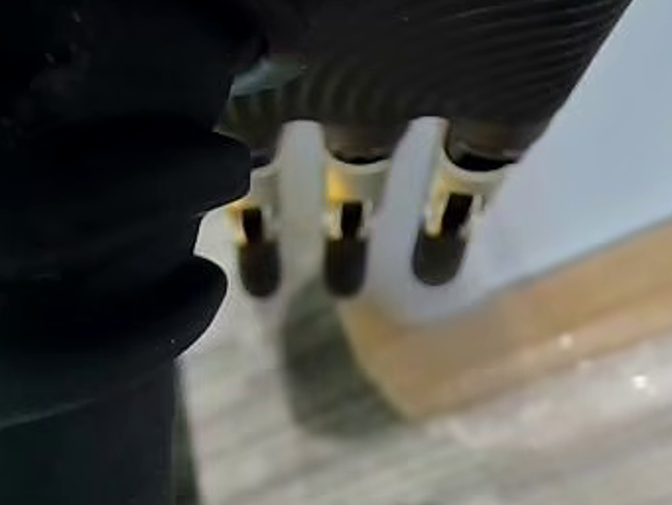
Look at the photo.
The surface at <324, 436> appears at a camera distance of 0.610 meters.
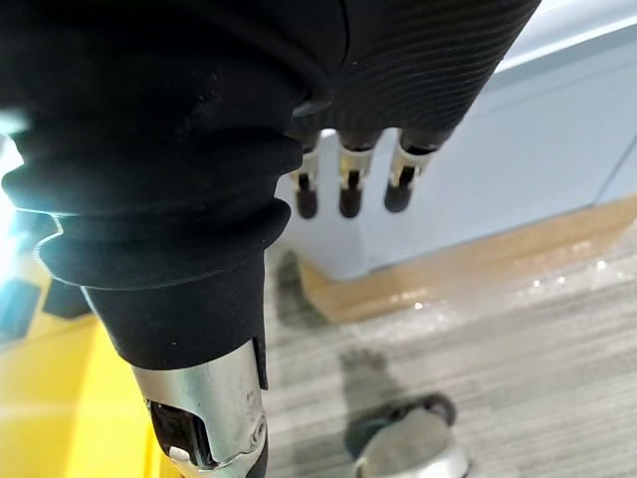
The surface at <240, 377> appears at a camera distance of 0.072 meters.
